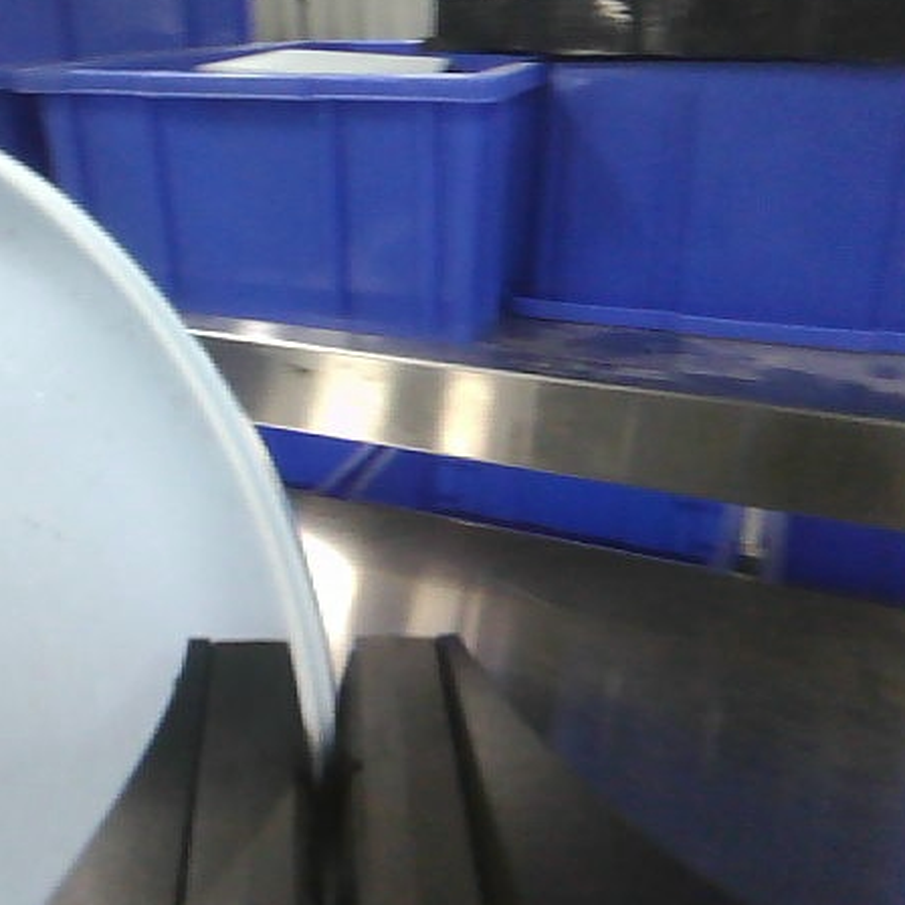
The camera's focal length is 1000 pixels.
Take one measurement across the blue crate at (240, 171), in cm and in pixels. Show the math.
Real span ≈ 34.3 cm
Opposite edges: (51, 150), (527, 203)
Apparent span = √((527 − 51)² + (203 − 150)²) = 479 px
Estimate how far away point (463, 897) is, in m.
0.078
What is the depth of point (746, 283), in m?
0.648
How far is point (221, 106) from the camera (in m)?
0.649
